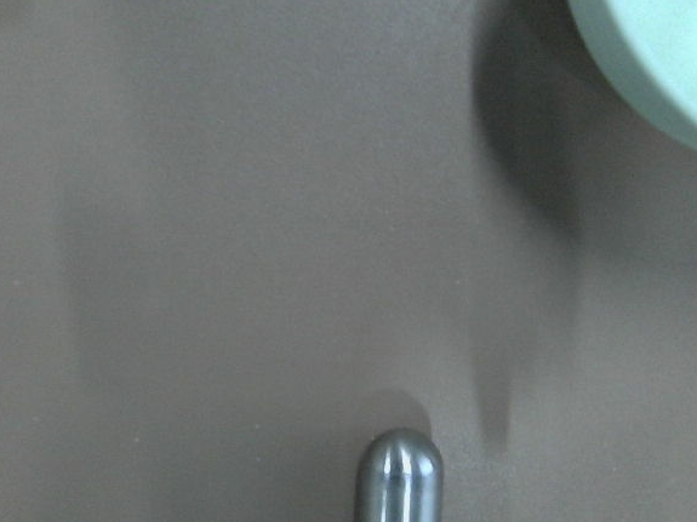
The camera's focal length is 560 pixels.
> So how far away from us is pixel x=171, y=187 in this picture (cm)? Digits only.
17.3
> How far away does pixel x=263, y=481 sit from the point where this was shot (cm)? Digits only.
18.4
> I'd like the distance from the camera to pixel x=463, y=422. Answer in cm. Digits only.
18.2
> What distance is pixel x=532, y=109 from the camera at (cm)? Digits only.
17.1
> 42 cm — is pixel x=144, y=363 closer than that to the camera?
yes
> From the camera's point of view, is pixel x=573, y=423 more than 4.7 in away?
yes
